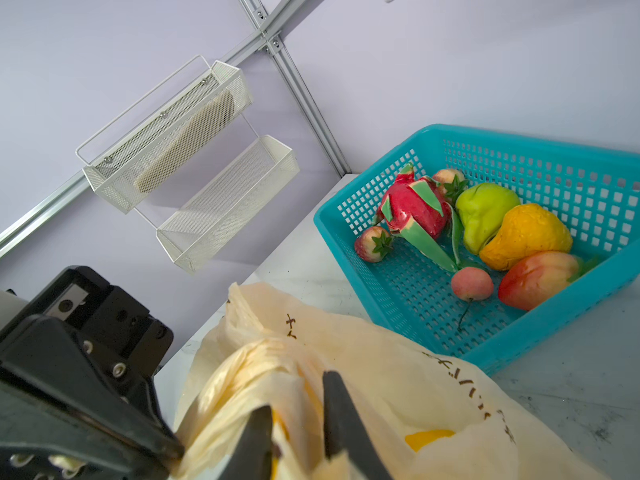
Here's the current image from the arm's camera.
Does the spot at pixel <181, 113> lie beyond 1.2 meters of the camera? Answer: no
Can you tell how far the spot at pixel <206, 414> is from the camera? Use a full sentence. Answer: The camera is separated from the spot at pixel <206, 414> by 0.104 meters.
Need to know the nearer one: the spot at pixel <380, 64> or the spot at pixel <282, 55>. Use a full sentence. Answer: Of the spot at pixel <380, 64> and the spot at pixel <282, 55>, the shallower in depth is the spot at pixel <380, 64>.
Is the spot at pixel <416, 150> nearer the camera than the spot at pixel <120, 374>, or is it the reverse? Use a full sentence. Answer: Of the spot at pixel <416, 150> and the spot at pixel <120, 374>, nearest the camera position is the spot at pixel <120, 374>.
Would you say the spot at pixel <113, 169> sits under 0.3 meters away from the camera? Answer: no
